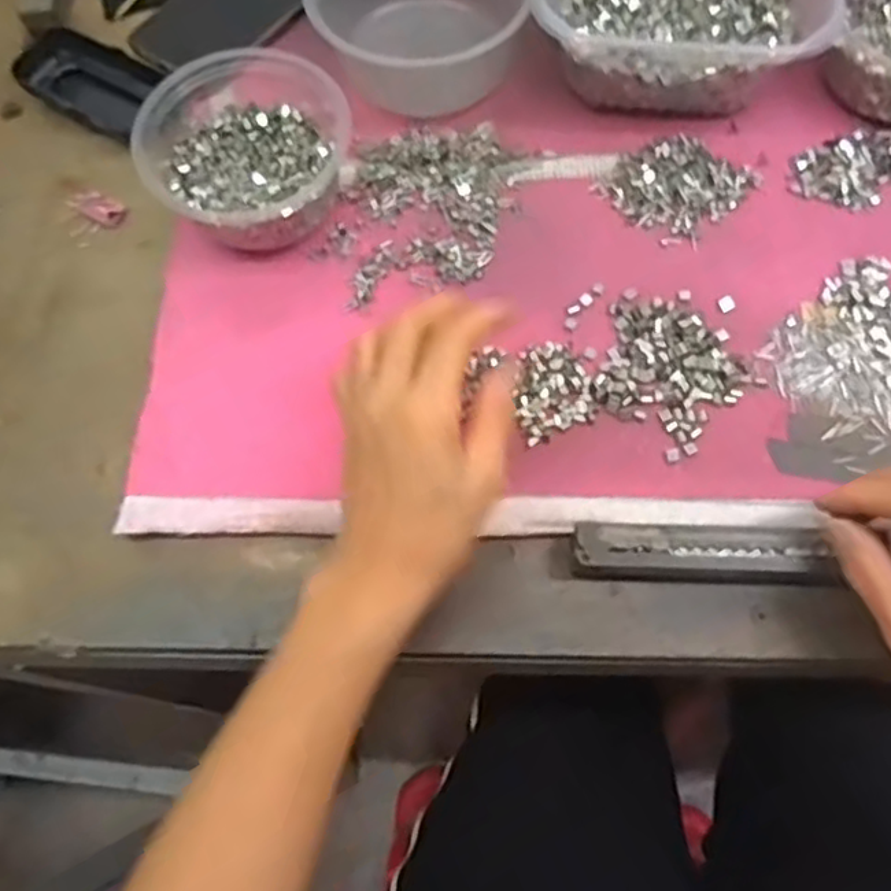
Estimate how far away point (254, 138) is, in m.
0.443
